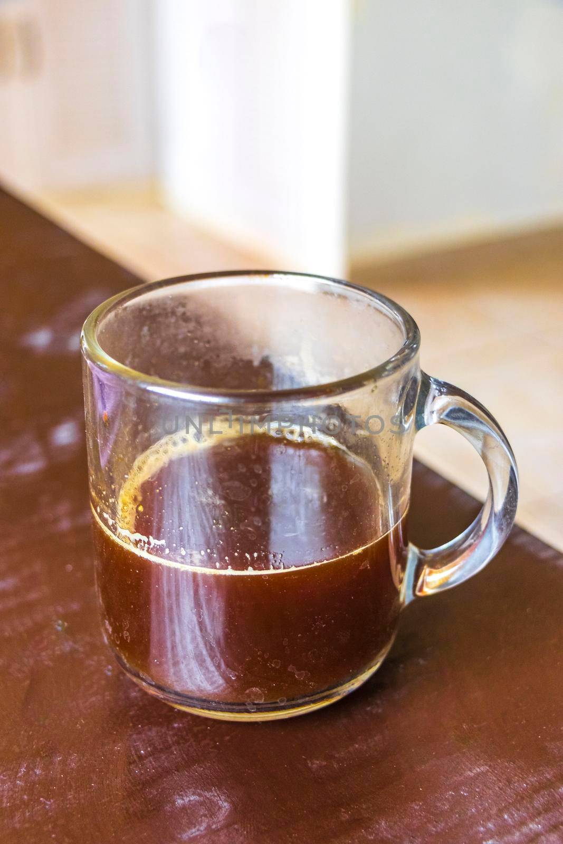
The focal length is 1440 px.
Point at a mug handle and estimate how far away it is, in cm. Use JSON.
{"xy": [495, 504], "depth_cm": 36.7}
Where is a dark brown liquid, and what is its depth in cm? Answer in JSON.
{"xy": [254, 573], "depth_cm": 34.6}
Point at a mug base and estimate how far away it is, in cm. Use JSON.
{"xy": [253, 707], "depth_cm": 36.1}
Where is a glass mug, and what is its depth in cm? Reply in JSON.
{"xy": [264, 488], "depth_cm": 35.5}
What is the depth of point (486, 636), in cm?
40.0
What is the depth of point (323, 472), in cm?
37.1
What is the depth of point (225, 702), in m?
0.360
